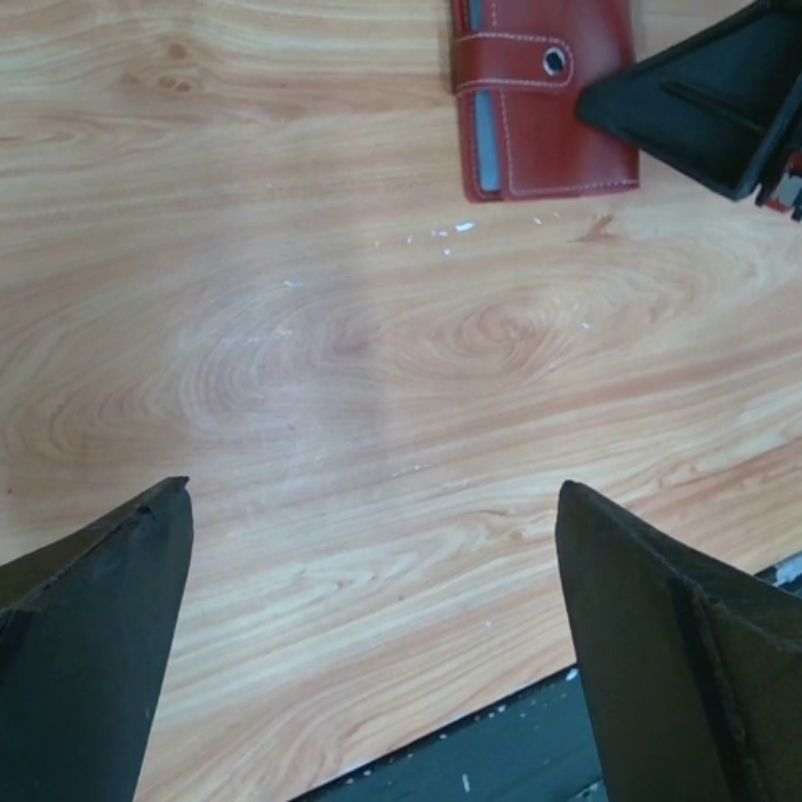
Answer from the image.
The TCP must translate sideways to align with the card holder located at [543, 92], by 0.066 m to the right.
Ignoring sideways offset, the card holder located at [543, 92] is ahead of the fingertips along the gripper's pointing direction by 0.195 m.
